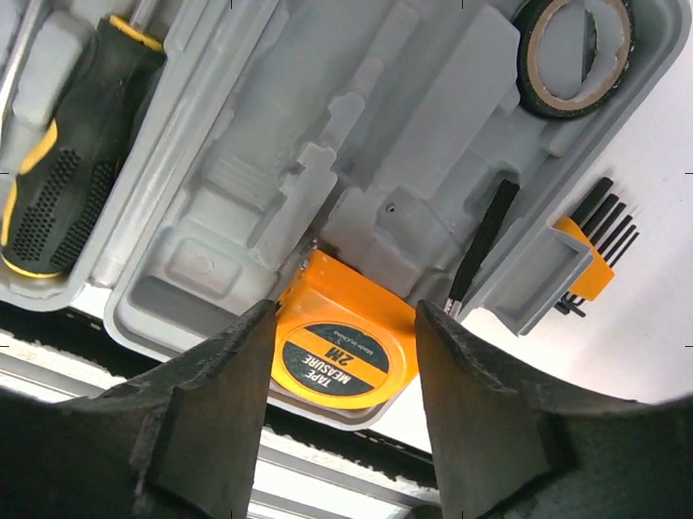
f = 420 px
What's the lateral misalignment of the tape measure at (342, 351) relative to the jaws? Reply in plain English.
0.1 cm left to line up with the tape measure at (342, 351).
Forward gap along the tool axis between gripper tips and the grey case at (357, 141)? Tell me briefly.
Still 4.2 cm.
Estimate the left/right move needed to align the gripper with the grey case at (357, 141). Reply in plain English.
0.5 cm right to line up with the grey case at (357, 141).
